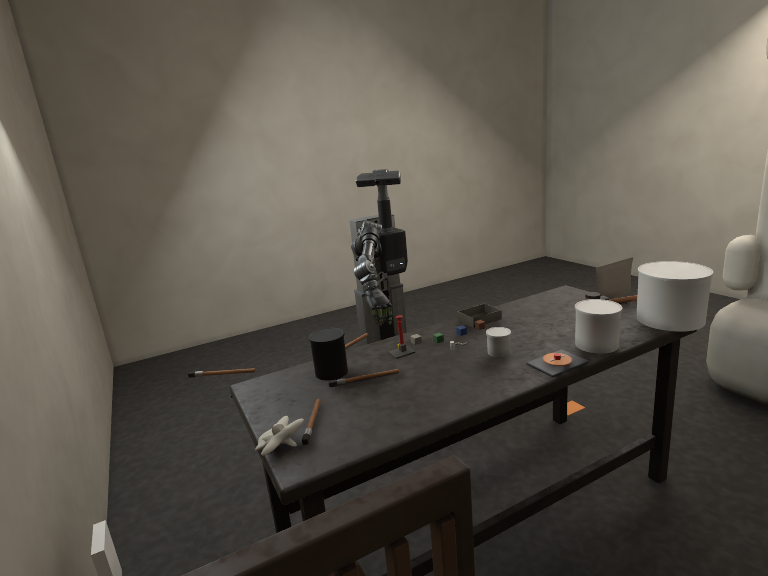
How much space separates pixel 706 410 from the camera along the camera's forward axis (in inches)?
106.15

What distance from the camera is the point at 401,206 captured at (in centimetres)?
497.4

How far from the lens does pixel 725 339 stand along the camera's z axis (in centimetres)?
269.9

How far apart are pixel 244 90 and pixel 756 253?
12.468 ft

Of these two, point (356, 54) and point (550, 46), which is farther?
point (550, 46)

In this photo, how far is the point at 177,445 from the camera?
9.349ft

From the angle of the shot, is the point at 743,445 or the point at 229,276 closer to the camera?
the point at 743,445

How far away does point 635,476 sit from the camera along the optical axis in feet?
7.409

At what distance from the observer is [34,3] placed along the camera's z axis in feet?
10.796

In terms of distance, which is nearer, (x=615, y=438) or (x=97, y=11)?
(x=615, y=438)

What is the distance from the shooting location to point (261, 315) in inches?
178.57

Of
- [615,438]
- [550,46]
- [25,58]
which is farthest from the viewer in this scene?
[550,46]

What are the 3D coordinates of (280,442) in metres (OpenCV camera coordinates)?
(-0.299, 0.446, 1.391)

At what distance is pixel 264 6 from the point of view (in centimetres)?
395.8

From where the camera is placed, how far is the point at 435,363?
1843 millimetres

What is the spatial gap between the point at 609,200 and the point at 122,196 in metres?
4.647

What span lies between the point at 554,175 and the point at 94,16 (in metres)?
4.704

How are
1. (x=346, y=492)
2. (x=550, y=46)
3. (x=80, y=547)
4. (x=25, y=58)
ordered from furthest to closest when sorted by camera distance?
(x=550, y=46) > (x=25, y=58) > (x=346, y=492) > (x=80, y=547)

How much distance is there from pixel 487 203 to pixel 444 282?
1030 mm

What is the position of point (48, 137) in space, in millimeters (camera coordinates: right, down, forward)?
(-2432, -1091, 3490)

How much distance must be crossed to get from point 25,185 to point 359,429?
2094 mm

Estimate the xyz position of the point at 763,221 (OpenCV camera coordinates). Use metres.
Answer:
(2.081, -0.365, 2.640)

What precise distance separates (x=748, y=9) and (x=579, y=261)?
2720mm
